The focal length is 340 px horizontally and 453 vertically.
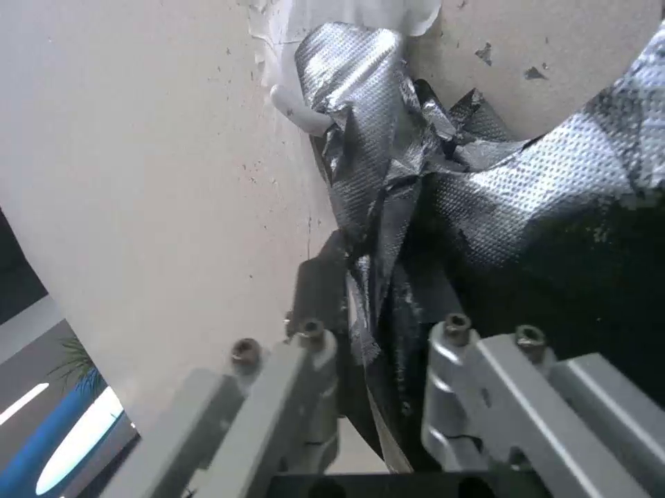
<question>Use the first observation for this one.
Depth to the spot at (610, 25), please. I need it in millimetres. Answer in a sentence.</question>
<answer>The camera's distance to the spot at (610, 25) comes out to 91 millimetres.</answer>
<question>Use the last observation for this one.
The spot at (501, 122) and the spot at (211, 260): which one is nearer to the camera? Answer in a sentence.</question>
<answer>When the spot at (501, 122) and the spot at (211, 260) are compared by distance to the camera, the closer is the spot at (501, 122).</answer>
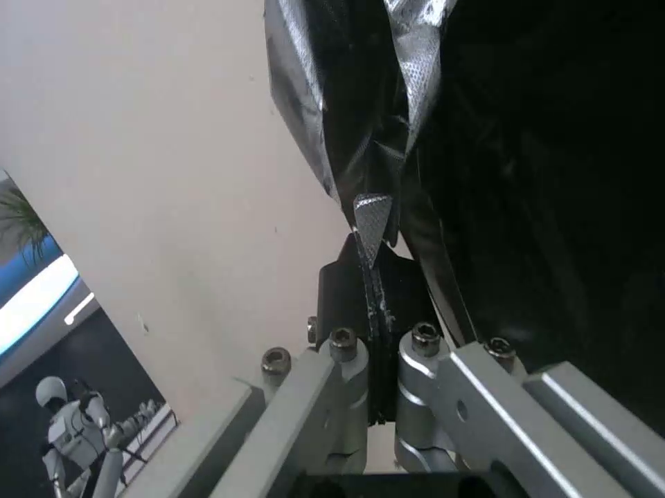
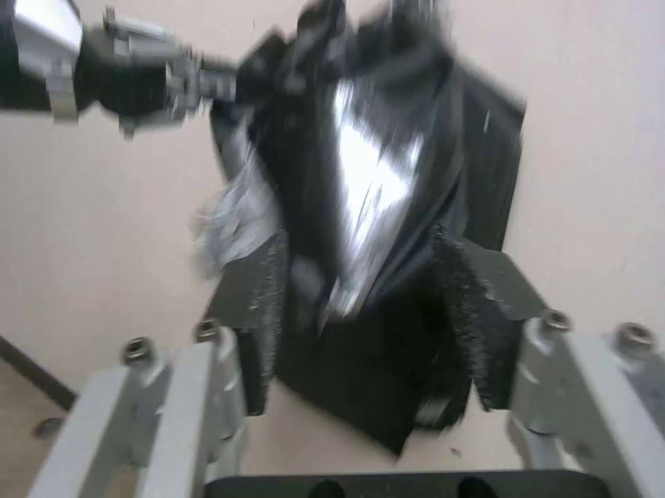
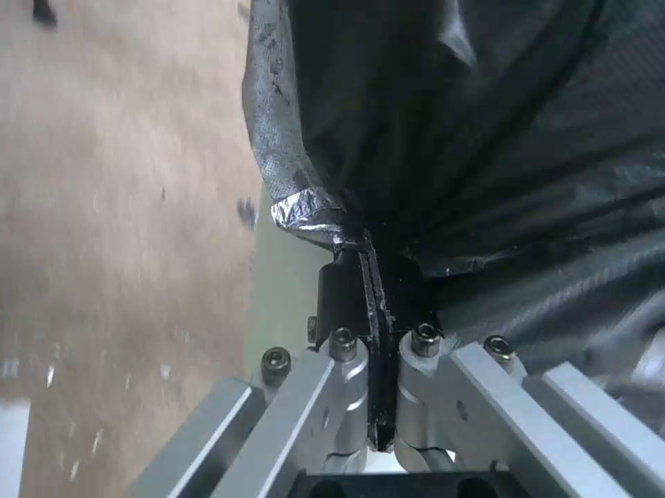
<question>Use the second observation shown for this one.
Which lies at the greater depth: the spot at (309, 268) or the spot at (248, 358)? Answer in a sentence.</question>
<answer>Between the spot at (309, 268) and the spot at (248, 358), the more distant from the lens is the spot at (248, 358).</answer>
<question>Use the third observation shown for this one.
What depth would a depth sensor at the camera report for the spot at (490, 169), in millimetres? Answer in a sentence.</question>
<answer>The spot at (490, 169) is at a depth of 262 millimetres.</answer>
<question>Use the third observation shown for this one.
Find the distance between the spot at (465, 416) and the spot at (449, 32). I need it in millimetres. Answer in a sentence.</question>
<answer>The direct distance between the spot at (465, 416) and the spot at (449, 32) works out to 257 millimetres.</answer>
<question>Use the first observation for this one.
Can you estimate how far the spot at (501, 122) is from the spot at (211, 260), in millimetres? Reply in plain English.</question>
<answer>Straight-line distance, the spot at (211, 260) to the spot at (501, 122): 262 millimetres.</answer>
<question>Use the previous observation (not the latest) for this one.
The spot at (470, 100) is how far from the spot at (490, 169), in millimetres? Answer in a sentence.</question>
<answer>The spot at (490, 169) and the spot at (470, 100) sit about 43 millimetres from each other.</answer>
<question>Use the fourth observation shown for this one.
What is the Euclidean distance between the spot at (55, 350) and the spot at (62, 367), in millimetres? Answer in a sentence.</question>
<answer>The 3D distance between the spot at (55, 350) and the spot at (62, 367) comes to 18 millimetres.</answer>
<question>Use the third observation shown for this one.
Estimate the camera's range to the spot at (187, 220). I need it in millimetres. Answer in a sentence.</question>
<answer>The estimated depth of the spot at (187, 220) from the camera is 416 millimetres.</answer>
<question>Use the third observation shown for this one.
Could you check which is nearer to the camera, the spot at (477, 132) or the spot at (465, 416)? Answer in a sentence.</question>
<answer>Between the spot at (477, 132) and the spot at (465, 416), the one more in the foreground is the spot at (477, 132).</answer>
